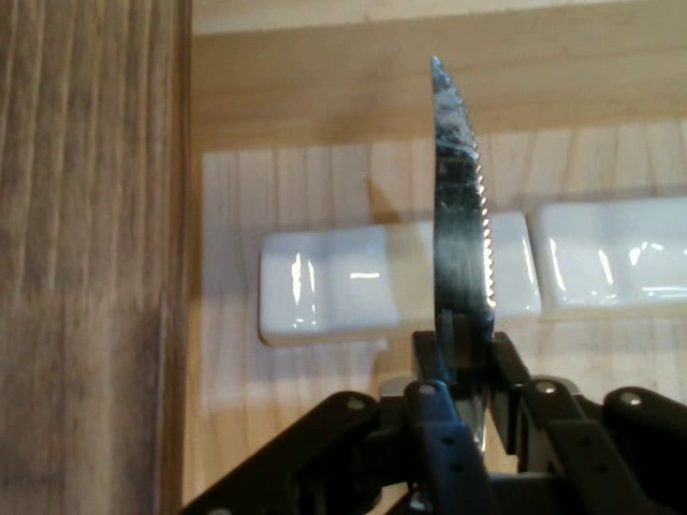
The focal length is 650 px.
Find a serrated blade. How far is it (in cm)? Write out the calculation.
Position in the image: (464, 303)
Edges: (433, 252), (489, 250)
Size in pixels = √((489 - 433)² + (252 - 250)²) = 56 px
Actual size ≈ 1.4 cm
Distance = focal length · actual size / size in pixels = 650 · 1.4 / 56 = 16.2 cm
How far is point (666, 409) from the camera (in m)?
0.131
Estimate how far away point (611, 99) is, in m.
0.248
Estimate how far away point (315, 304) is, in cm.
24.5
